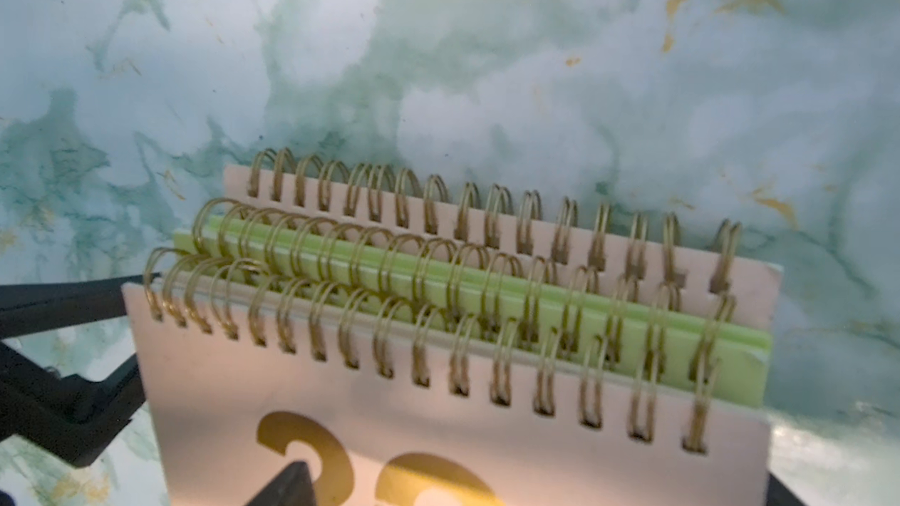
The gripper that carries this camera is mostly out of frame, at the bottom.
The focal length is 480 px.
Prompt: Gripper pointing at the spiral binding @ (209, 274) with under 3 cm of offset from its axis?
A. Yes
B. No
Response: B

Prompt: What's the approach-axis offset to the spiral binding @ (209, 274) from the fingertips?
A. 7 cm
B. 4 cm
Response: B

